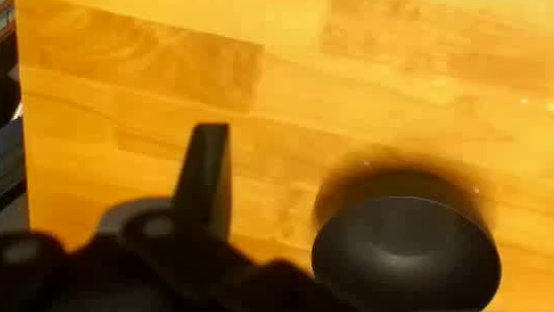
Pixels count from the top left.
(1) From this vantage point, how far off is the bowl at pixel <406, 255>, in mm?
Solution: 749 millimeters
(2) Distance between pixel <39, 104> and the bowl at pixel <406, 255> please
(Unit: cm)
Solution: 39.4 centimeters
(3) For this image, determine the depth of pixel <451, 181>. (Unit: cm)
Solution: 69.9 centimeters
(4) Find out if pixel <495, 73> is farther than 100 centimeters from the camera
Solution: no
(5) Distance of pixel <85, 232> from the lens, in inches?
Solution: 33.6 inches
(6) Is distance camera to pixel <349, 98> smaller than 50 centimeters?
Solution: no
